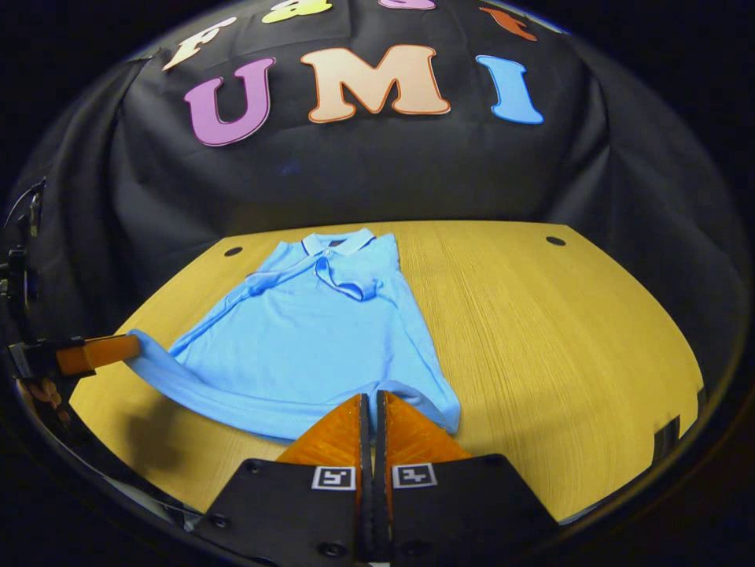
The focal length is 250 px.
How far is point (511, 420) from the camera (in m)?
0.19
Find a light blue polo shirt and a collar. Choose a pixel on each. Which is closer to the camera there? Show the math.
Light blue polo shirt: pixel (312, 337), depth ≈ 31.3 cm
Collar: pixel (355, 239), depth ≈ 53.3 cm
Compare the depths: 31.3 < 53.3
Answer: light blue polo shirt
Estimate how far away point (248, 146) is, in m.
0.51
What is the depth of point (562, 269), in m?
0.39
